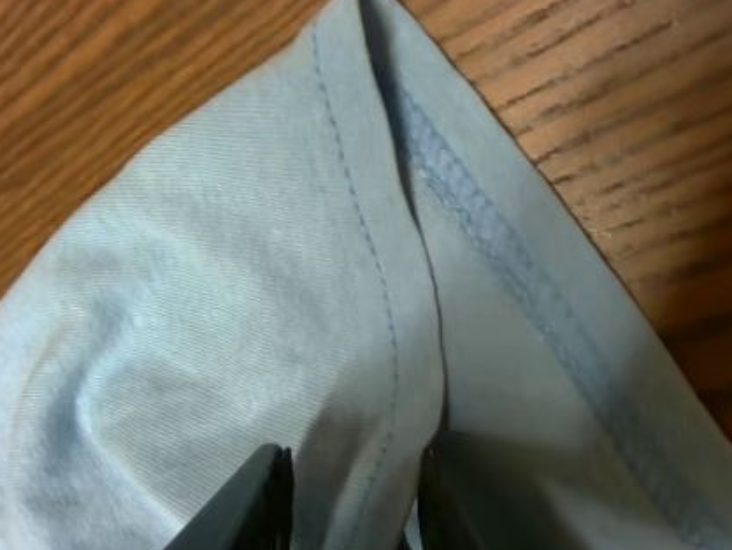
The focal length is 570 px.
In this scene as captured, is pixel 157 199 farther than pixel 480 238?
Yes

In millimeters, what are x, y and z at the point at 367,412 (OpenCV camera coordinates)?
(0, 25, 106)

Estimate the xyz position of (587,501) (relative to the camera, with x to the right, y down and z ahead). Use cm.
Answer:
(3.6, 3.7, 9.4)

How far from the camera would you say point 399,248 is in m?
0.097

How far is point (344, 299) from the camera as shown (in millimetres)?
103

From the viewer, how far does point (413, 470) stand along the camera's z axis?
4.08 inches

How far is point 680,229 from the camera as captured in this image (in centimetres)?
8.2

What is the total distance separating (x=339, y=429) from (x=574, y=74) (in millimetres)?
73

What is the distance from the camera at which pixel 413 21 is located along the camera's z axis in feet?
0.298

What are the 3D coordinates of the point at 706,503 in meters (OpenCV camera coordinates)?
(0.052, 0.035, 0.088)

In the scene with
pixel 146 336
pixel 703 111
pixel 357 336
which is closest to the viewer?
pixel 703 111

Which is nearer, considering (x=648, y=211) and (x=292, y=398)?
(x=648, y=211)

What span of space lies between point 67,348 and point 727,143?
135mm

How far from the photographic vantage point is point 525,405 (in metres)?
0.094

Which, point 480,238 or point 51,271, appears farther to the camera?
point 51,271

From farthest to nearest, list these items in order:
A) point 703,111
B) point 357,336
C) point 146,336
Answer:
point 146,336, point 357,336, point 703,111

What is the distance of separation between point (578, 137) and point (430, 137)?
2.3cm

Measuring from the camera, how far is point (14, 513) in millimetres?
141

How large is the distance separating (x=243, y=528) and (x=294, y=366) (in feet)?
0.155

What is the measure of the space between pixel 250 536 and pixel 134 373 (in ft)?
0.245

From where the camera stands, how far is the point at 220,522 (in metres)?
0.065

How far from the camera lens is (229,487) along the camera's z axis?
0.248 ft
